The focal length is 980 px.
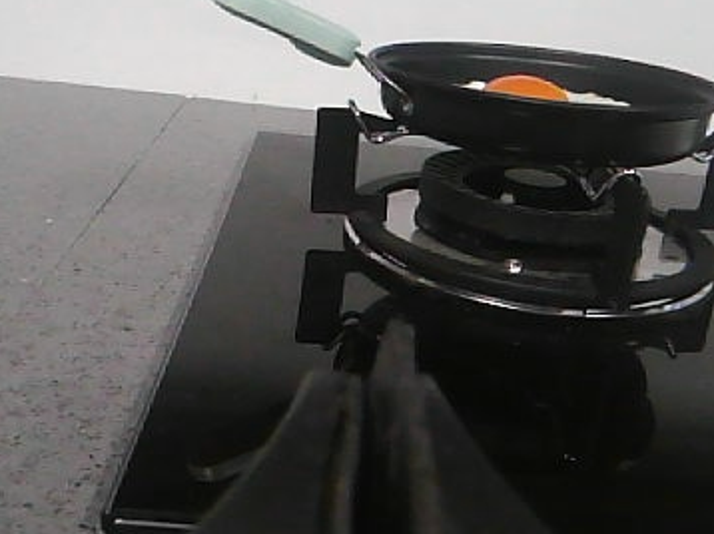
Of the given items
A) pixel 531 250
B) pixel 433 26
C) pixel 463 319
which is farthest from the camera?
pixel 433 26

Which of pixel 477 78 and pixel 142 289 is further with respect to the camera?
pixel 477 78

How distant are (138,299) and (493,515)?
318mm

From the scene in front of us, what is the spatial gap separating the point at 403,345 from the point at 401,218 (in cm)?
33.6

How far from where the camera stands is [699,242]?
1.573 feet

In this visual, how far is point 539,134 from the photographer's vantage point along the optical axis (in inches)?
15.07

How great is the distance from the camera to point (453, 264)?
0.410 meters

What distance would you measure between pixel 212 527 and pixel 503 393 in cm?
26.3

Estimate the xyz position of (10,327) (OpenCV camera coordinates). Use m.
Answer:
(-0.124, 0.021, 0.356)

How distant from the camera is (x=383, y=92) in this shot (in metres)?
0.428

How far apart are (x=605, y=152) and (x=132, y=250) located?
208 mm

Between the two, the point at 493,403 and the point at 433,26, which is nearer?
the point at 493,403

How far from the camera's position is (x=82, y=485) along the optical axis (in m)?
0.274

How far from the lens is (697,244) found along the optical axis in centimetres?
47.6

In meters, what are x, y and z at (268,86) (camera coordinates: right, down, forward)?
(-0.067, -0.136, 0.732)

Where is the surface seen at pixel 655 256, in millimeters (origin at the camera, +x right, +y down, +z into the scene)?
(142, -5, 463)

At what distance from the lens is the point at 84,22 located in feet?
2.333

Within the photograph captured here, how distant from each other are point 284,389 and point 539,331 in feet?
0.377

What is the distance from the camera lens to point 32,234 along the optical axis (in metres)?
0.443

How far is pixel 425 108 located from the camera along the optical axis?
405 mm

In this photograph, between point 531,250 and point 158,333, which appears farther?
point 531,250

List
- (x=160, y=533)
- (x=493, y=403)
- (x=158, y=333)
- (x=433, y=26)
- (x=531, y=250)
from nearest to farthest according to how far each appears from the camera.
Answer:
(x=160, y=533)
(x=493, y=403)
(x=158, y=333)
(x=531, y=250)
(x=433, y=26)

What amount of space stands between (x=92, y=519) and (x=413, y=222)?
236 mm
